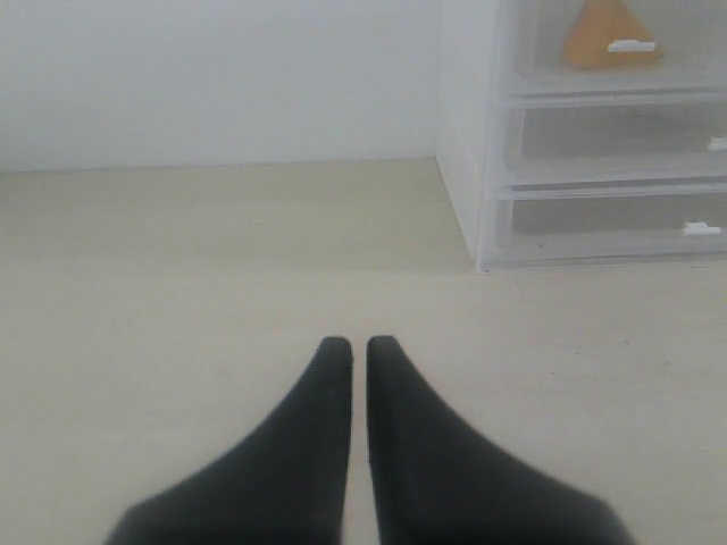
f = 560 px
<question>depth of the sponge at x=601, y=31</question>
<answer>38.4 centimeters</answer>
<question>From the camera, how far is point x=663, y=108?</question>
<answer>40.9 centimeters</answer>
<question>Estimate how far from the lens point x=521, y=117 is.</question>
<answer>41.3 centimeters</answer>
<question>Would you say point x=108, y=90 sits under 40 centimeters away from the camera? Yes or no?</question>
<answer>no</answer>
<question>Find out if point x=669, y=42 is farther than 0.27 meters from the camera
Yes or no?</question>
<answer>yes</answer>
